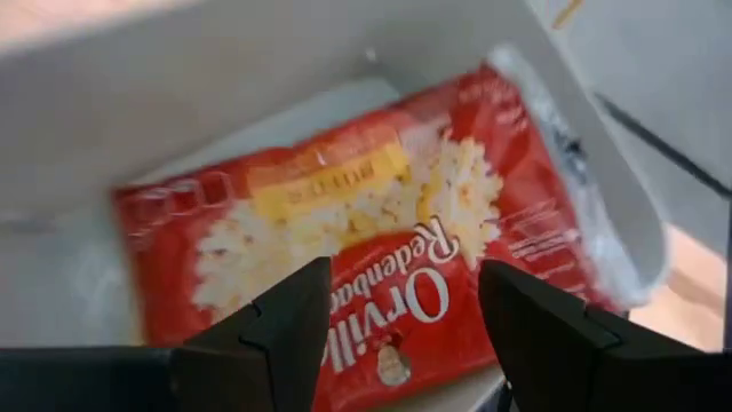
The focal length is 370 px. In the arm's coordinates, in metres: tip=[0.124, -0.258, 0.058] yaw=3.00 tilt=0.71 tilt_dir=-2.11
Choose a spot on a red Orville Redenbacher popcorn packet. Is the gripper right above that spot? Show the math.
Red Orville Redenbacher popcorn packet: at (378, 252)
Spot straight below the gripper: (383, 276)
Gap right in the image ≈ -0.001 m
Gap up in the image ≈ 0.009 m
Image right, in the arm's axes = (cos(yaw), sin(yaw)) = (cos(3.00), sin(3.00)) = (-0.990, 0.141)
Image up, in the arm's axes = (-sin(yaw), cos(yaw)) = (-0.141, -0.990)
Move = gap right * image right + gap up * image up = -0.001 * (-0.990, 0.141) + 0.009 * (-0.141, -0.990) = (0.000, -0.009) m
New position = tip + move = (0.124, -0.258) + (0.000, -0.009) = (0.124, -0.267) m
Length of the move = sqrt(0.000^2 + (-0.009)^2) = 0.009 m
Lined up (within 0.02 m)? 0.009 < 0.02, so yes
